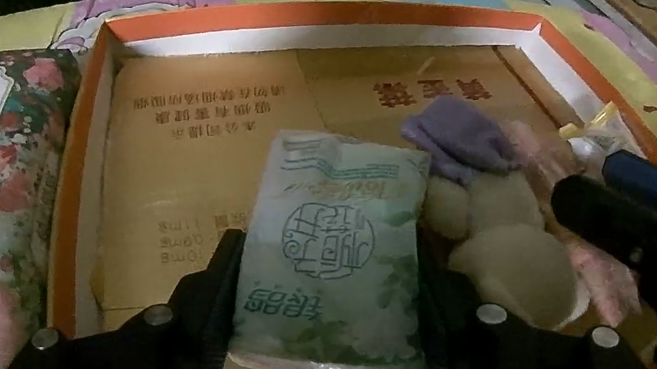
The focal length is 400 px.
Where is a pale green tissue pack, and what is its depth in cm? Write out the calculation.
Position in the image: (332, 253)
Edge pixels: (242, 258), (417, 258)
Span in the image = 417 − 242 = 175 px
Actual span ≈ 4.6 cm
Depth = focal length × actual span ÷ span in the image = 400 × 4.6 ÷ 175 = 10.5 cm
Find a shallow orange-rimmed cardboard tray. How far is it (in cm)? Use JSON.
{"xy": [543, 26], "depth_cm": 26.2}
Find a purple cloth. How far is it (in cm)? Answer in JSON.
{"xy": [461, 137], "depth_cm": 13.7}
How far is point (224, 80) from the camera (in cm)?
19.7
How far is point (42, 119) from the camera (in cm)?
10.7
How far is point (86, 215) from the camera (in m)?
0.122
